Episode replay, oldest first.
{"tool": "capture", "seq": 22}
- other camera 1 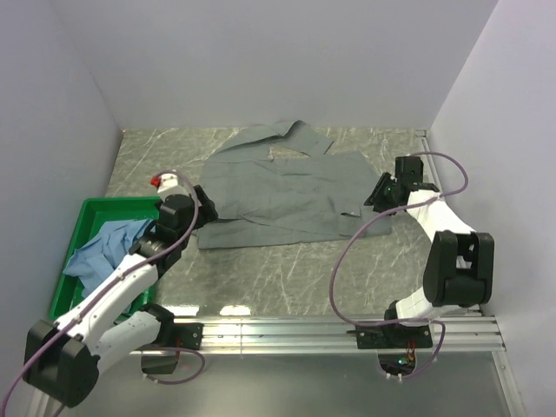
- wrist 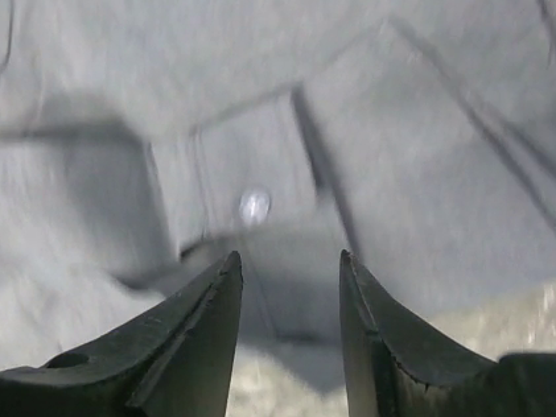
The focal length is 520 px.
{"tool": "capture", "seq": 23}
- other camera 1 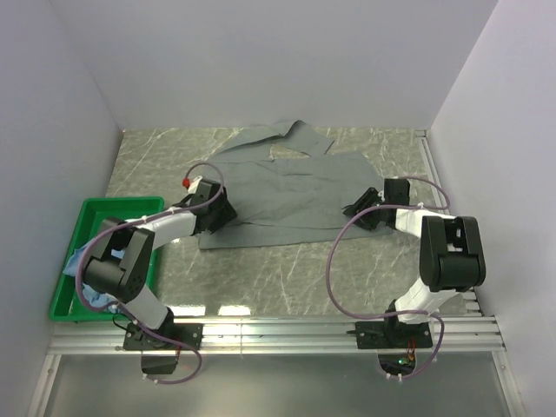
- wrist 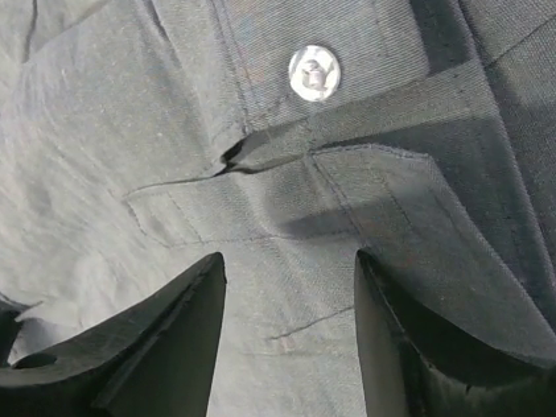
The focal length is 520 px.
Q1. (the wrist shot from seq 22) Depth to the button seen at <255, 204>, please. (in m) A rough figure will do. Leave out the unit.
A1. 0.23

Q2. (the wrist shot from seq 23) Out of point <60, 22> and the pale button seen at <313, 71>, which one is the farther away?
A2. point <60, 22>

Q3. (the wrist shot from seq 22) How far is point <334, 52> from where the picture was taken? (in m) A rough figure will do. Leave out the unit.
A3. 0.19

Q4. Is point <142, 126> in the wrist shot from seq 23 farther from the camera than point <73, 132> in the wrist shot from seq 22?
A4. No

